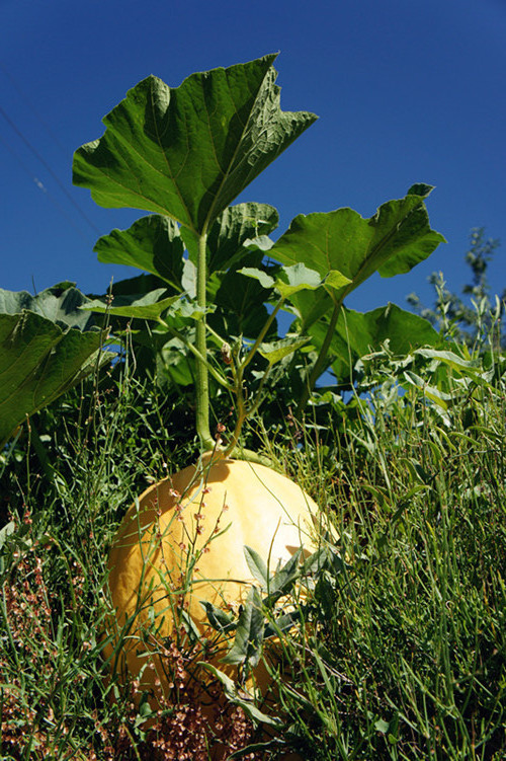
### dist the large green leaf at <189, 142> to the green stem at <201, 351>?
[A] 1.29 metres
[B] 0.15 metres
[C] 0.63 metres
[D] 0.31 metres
[D]

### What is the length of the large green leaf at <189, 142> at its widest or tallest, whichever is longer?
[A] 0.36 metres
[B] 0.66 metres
[A]

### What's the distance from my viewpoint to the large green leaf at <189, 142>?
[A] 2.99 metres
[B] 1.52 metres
[B]

